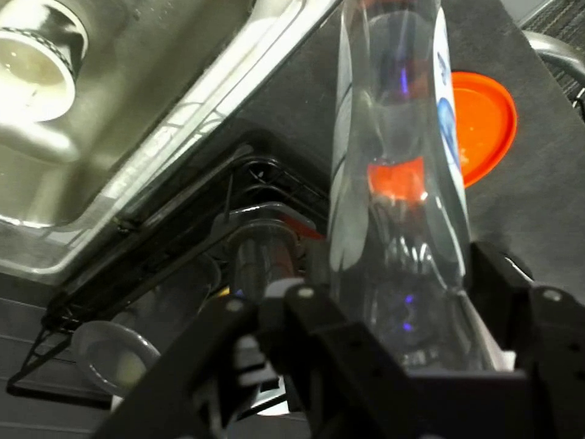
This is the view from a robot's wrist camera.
As far as I can tell, the spot at pixel (x=244, y=175) is 0.382 metres from the camera.
The camera depth at the spot at pixel (x=569, y=192) is 0.522 metres.
Along the camera's viewing axis, the spot at pixel (x=152, y=105) is 0.429 metres out.
